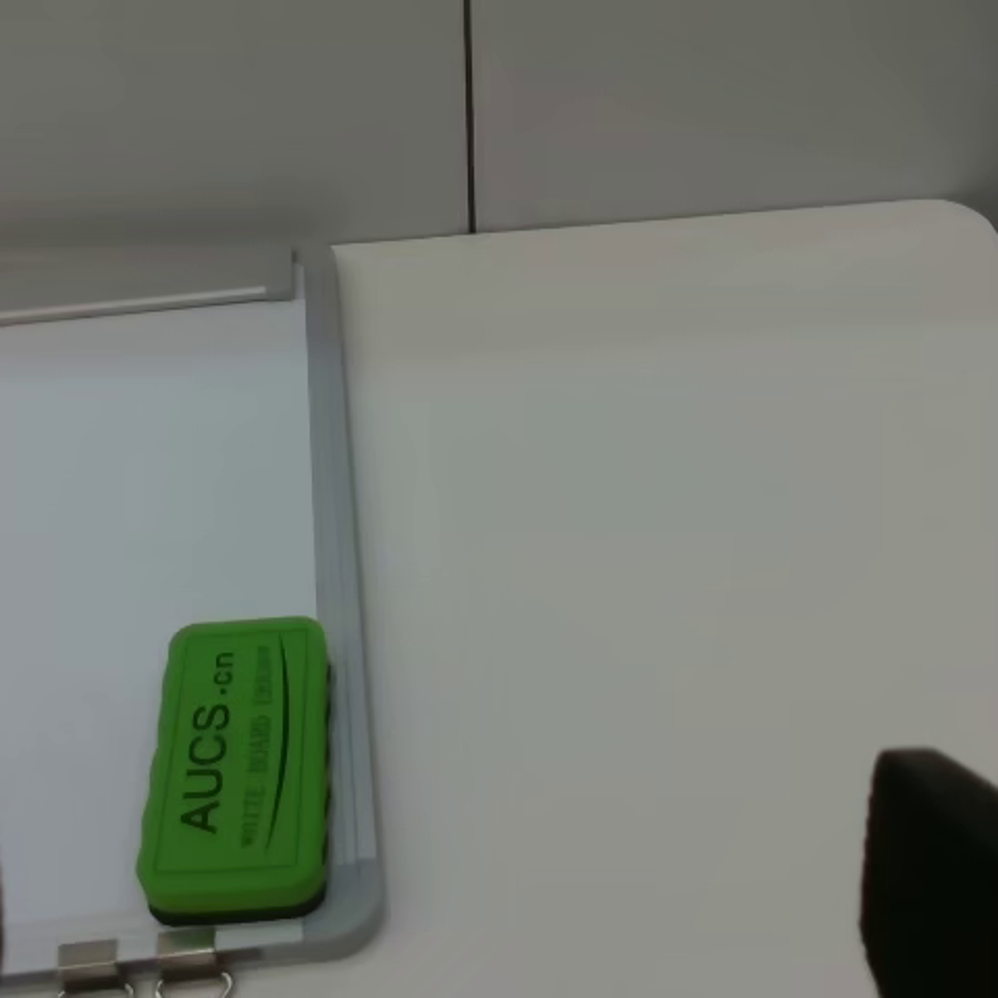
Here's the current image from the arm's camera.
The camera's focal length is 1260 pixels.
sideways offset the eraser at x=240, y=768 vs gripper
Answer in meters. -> 0.046 m left
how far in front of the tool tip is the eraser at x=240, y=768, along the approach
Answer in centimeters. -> 25.2 cm
